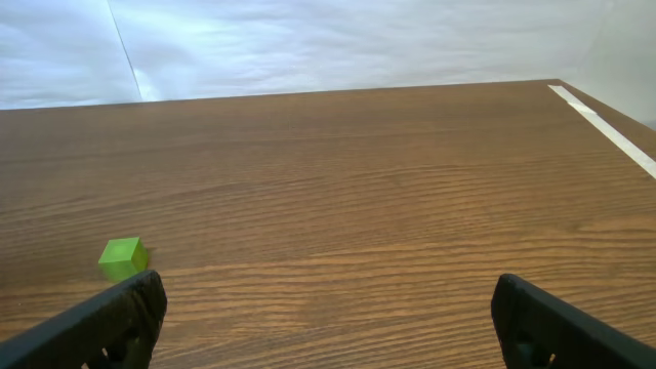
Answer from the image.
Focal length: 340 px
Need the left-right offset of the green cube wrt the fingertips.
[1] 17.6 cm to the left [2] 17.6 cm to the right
1

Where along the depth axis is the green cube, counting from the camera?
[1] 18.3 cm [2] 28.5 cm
2

